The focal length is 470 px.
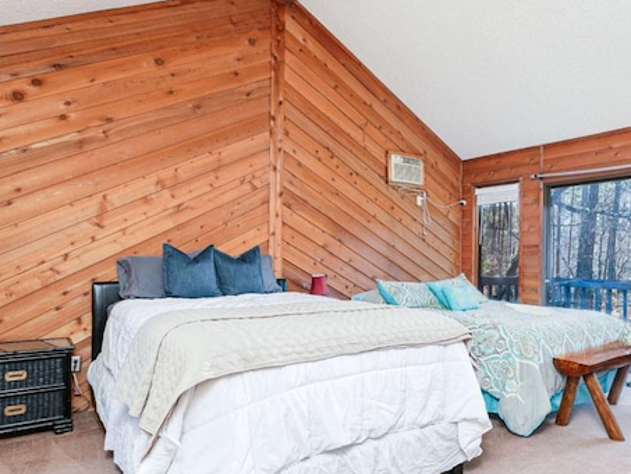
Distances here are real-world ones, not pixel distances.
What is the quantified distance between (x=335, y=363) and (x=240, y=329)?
1.33ft

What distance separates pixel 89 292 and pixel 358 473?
2353mm

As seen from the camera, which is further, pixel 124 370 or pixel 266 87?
pixel 266 87

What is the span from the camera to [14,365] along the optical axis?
2.73 metres

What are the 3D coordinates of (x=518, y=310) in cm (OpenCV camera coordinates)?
(162, 58, 368)

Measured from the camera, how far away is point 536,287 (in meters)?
4.65

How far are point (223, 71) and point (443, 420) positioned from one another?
317 centimetres

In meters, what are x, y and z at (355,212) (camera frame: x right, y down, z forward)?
(0.41, -0.24, 4.70)

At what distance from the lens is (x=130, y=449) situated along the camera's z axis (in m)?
1.97

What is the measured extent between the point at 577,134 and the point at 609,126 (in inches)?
11.3

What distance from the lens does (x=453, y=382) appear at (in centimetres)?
222

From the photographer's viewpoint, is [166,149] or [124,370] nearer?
[124,370]

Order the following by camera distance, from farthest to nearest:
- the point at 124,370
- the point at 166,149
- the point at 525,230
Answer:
the point at 525,230 > the point at 166,149 > the point at 124,370

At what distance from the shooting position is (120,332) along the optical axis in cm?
264

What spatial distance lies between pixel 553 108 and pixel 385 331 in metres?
3.20

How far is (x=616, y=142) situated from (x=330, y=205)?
8.55 ft

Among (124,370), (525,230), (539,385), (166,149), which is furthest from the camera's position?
(525,230)

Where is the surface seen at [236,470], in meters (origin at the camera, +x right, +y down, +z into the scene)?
(-0.26, 0.78, 1.57)

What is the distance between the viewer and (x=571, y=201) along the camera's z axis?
4563 mm

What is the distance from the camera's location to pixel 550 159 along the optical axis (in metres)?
4.60

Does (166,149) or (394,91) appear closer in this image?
(166,149)

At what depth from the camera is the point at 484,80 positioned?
14.0 feet

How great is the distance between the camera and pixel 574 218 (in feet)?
14.9
